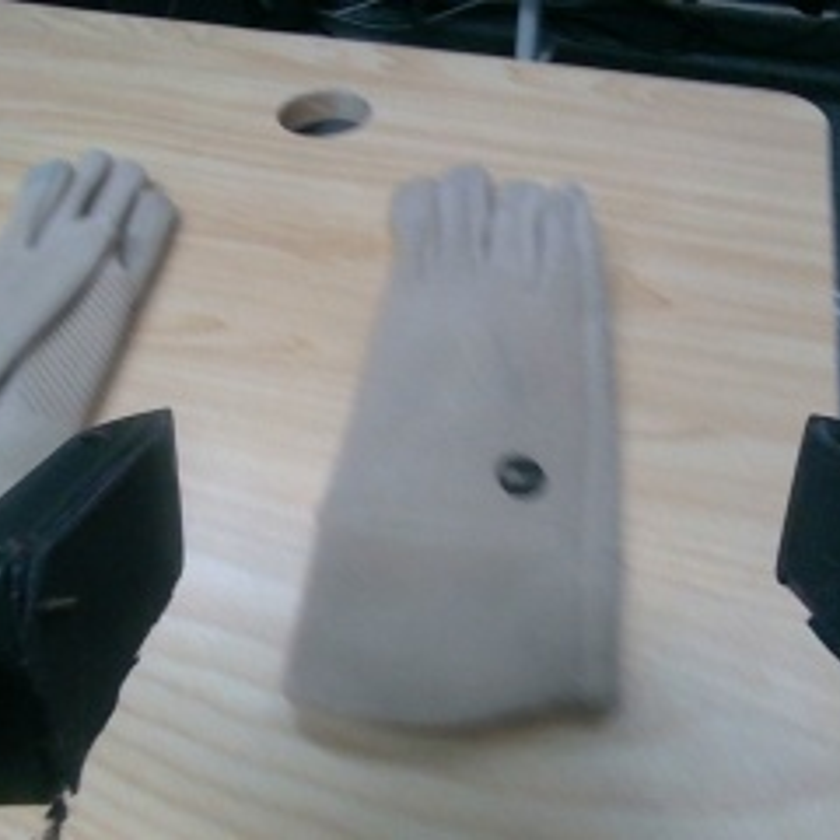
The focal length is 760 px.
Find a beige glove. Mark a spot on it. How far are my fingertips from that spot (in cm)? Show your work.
Where the fingertips would meet: pixel (464, 463), depth ≈ 11.2 cm
Beige glove: pixel (453, 635), depth ≈ 20.0 cm
Forward = object depth - fingertip depth = 20.0 - 11.2 = 8.8 cm
Right of the fingertips ≈ 0.4 cm
Down from the fingertips ≈ 5.0 cm
Distance = sqrt(forward^2 + right^2 + down^2) = sqrt(8.8^2 + 0.4^2 + 5.0^2) = 10.1 cm
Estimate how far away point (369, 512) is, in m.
0.225
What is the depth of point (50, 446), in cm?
26.1
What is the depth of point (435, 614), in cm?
20.4
